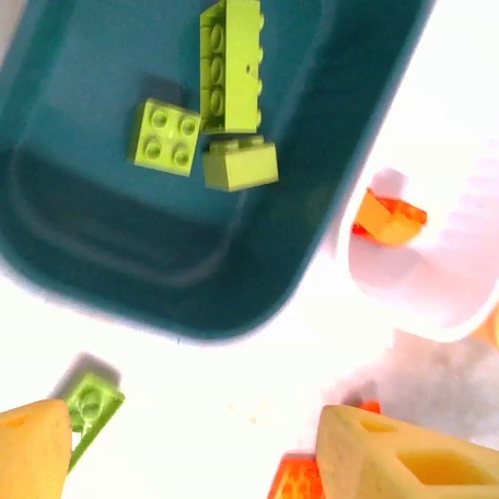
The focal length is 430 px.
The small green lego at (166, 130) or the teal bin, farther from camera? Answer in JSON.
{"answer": "teal bin"}
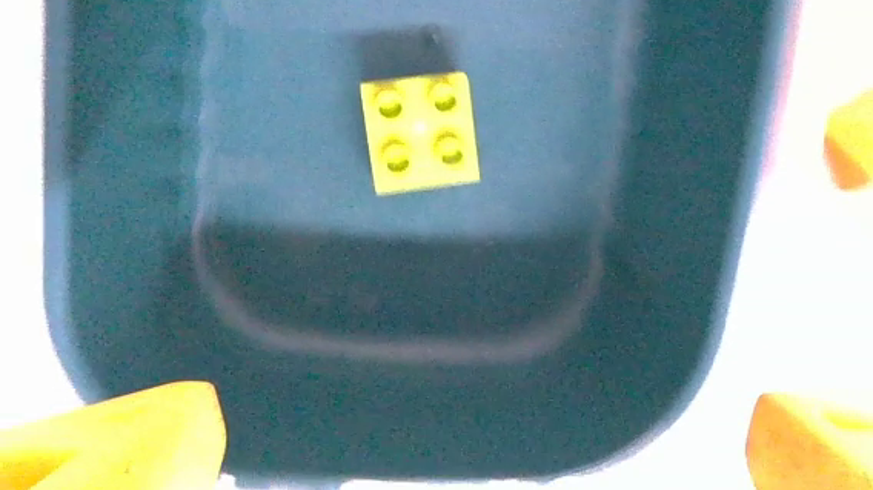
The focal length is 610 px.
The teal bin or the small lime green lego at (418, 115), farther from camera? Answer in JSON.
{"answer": "teal bin"}
